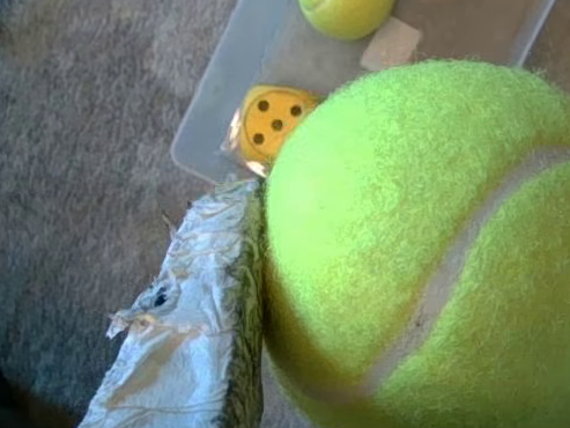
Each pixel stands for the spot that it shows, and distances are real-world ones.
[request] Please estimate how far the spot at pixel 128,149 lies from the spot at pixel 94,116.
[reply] roughly 3.5cm
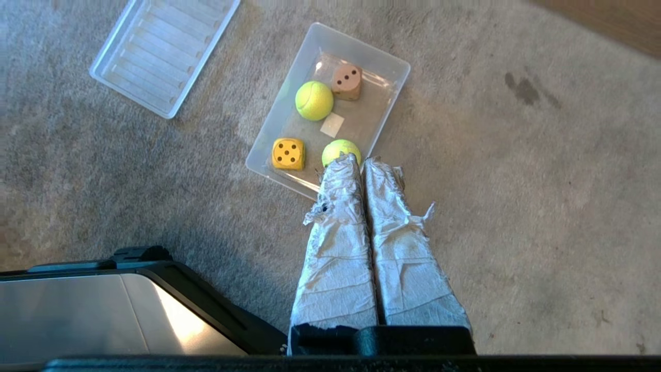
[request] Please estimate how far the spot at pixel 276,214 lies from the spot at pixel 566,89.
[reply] roughly 58.2cm
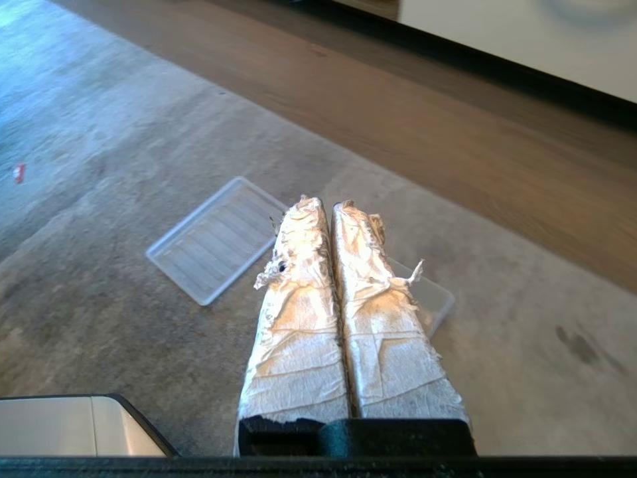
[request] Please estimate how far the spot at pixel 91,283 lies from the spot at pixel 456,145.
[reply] roughly 85.6cm
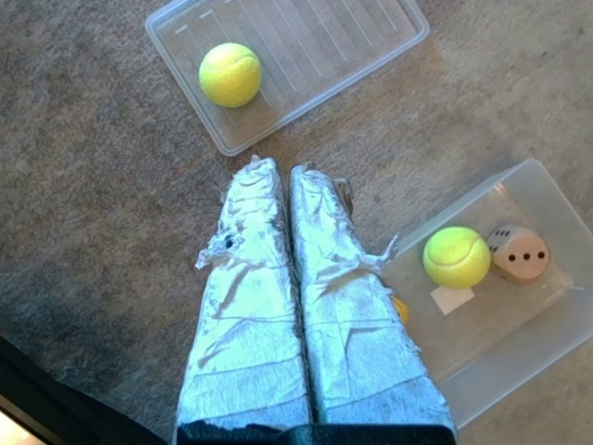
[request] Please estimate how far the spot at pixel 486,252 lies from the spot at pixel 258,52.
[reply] roughly 32.5cm
